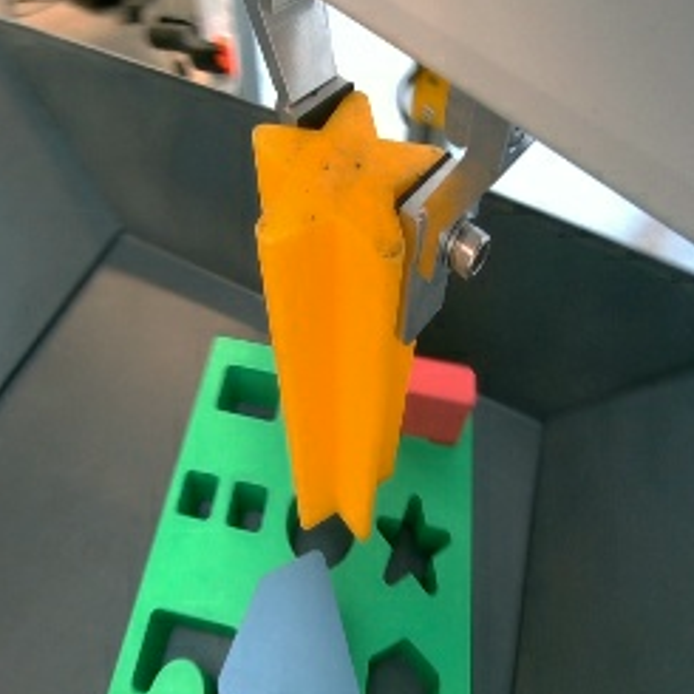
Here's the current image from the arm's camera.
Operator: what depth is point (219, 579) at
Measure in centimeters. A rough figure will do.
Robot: ~31 cm.
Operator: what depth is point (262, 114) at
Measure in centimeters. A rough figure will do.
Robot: ~39 cm.
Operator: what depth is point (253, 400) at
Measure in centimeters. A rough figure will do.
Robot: ~42 cm.
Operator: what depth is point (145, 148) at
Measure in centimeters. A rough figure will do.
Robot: ~45 cm.
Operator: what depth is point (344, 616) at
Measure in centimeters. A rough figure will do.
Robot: ~30 cm.
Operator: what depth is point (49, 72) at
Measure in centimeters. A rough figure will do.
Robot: ~45 cm.
